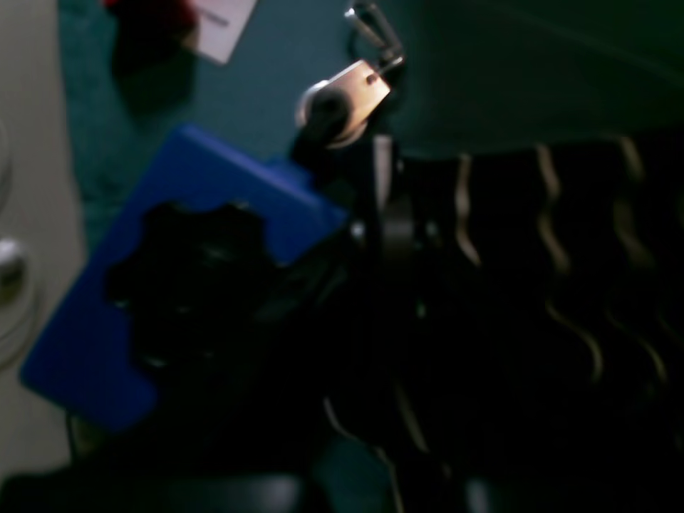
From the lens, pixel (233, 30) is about 0.208 m away.
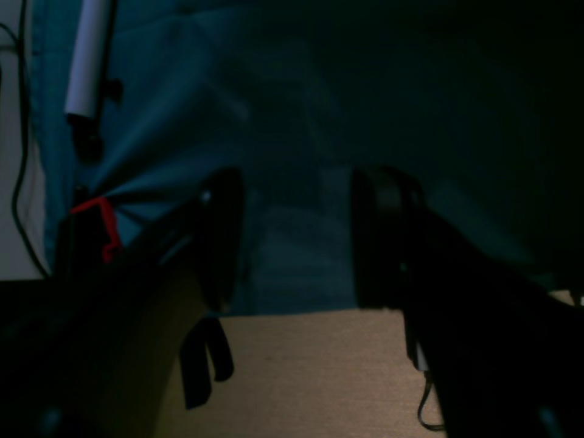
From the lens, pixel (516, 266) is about 0.172 m away.
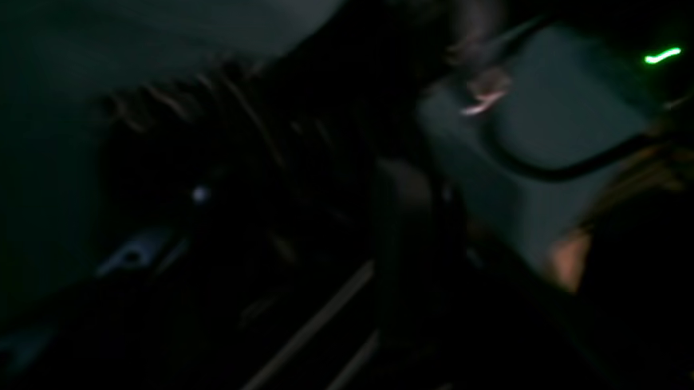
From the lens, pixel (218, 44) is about 0.373 m away.
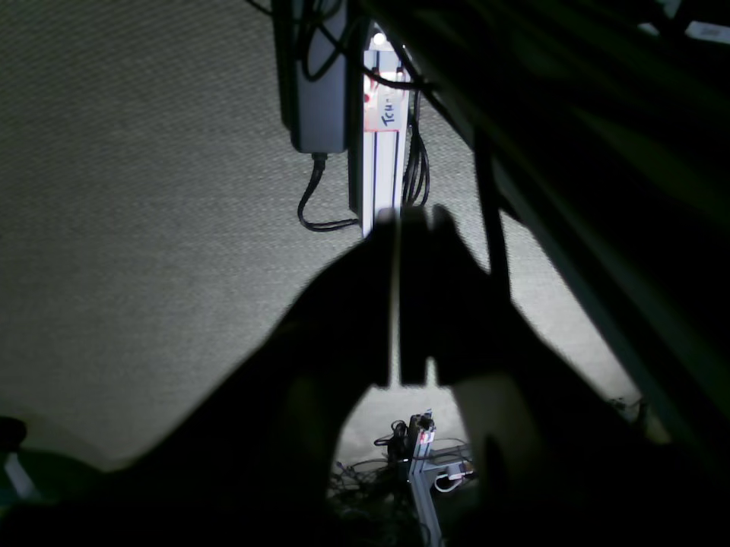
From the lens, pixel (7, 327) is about 0.818 m away.
